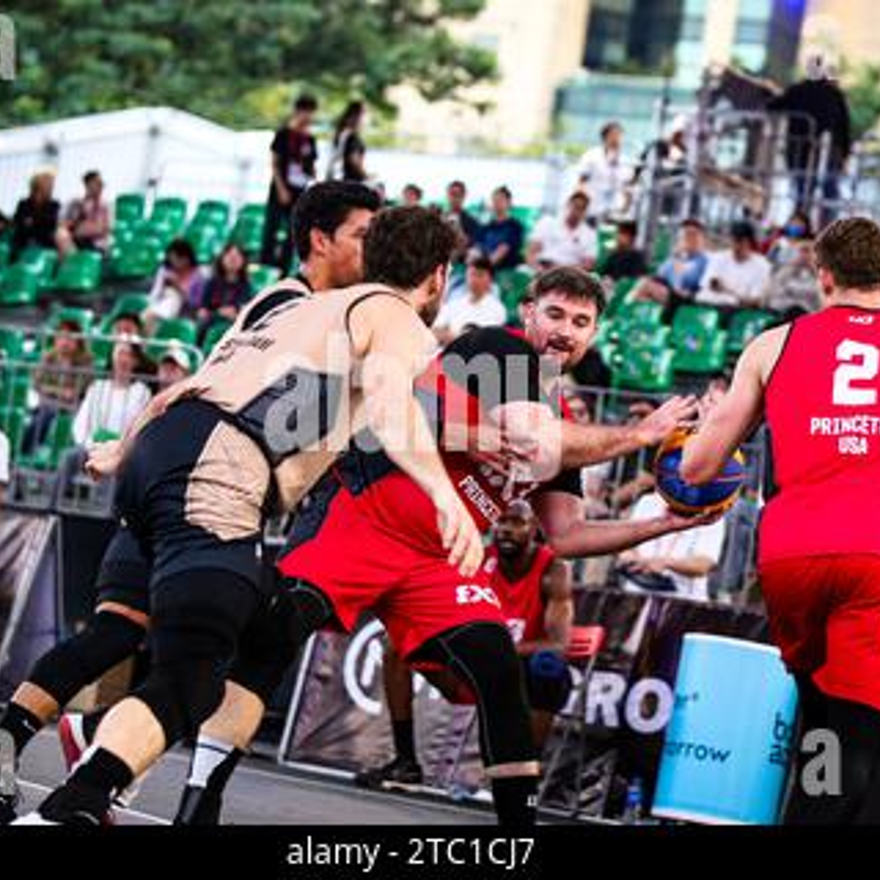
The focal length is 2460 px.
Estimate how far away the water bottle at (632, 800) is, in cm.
1260.2
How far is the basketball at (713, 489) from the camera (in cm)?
780.1
